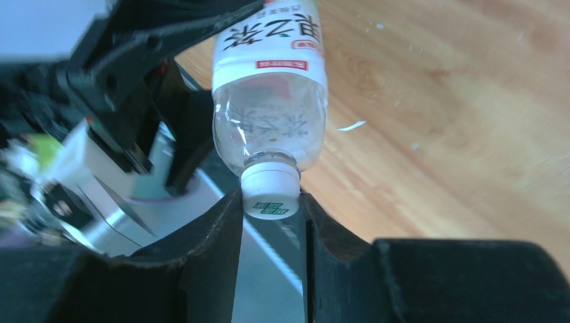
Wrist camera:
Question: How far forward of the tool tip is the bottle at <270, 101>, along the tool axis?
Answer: 0.042 metres.

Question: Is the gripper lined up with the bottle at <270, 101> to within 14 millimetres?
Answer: No.

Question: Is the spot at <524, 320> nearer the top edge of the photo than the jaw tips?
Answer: No.

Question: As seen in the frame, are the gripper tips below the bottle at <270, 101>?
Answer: Yes.

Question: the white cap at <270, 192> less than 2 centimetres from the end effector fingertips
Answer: Yes.

